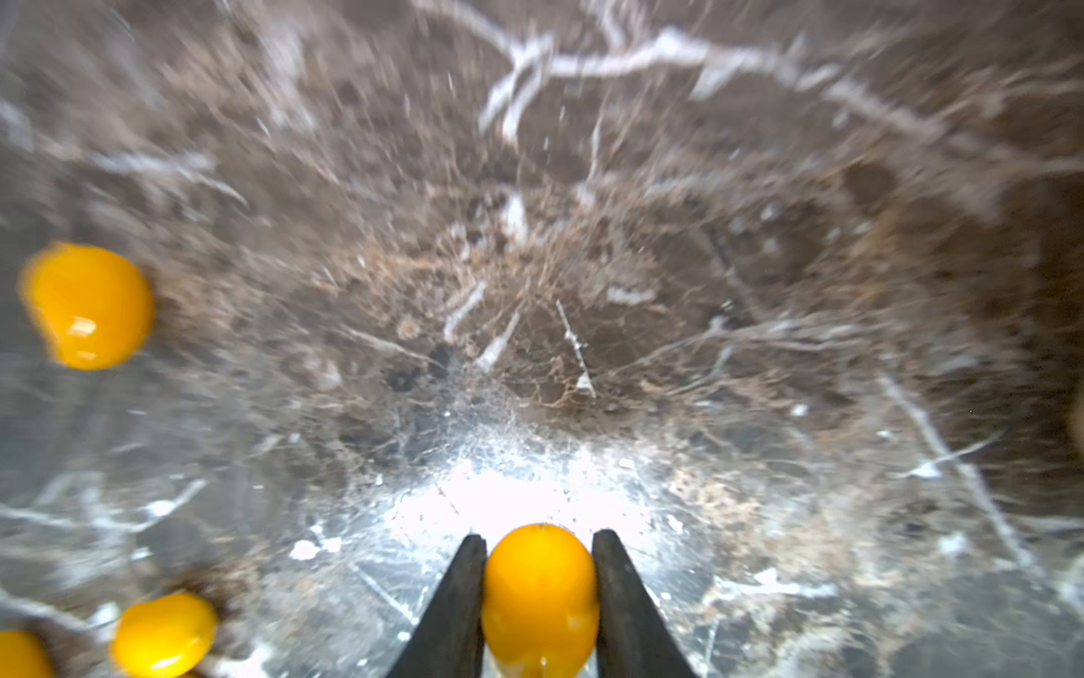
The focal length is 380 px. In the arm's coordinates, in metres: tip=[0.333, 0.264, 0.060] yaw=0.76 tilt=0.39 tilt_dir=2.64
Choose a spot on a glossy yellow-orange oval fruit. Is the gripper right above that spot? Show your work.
Glossy yellow-orange oval fruit: at (540, 589)
Going straight down, the gripper lands at: (537, 553)
Gap right in the picture ≈ 0.003 m
Gap up in the picture ≈ 0.005 m (measured in the arm's xy plane; from this camera angle, the point appears below the landing spot)
Picture right, in the arm's axes = (cos(yaw), sin(yaw)) = (cos(0.76), sin(0.76)) = (0.725, 0.689)
Picture up, in the arm's axes = (-sin(yaw), cos(yaw)) = (-0.689, 0.725)
Move = gap right × picture right + gap up × picture up = 0.003 × (0.725, 0.689) + 0.005 × (-0.689, 0.725) = (-0.001, 0.006) m
New position = tip + move = (0.333, 0.264) + (-0.001, 0.006) = (0.332, 0.270) m
Distance to move = √((-0.001)² + 0.006²) = 0.006 m
Lined up (within 0.02 m)? 0.006 < 0.02, so yes
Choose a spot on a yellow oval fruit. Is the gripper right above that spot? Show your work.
Yellow oval fruit: at (164, 639)
Going straight down, the gripper lands at: (537, 553)
Gap right in the picture ≈ -0.146 m
Gap up in the picture ≈ -0.060 m
Picture right, in the arm's axes = (cos(yaw), sin(yaw)) = (cos(0.76), sin(0.76)) = (0.725, 0.689)
Picture up, in the arm's axes = (-sin(yaw), cos(yaw)) = (-0.689, 0.725)
Move = gap right × picture right + gap up × picture up = -0.146 × (0.725, 0.689) + (-0.060) × (-0.689, 0.725) = (-0.065, -0.144) m
New position = tip + move = (0.333, 0.264) + (-0.065, -0.144) = (0.268, 0.120) m
Distance to move = √((-0.065)² + (-0.144)²) = 0.158 m
Lined up (within 0.02 m)? 0.158 ≥ 0.02, so no
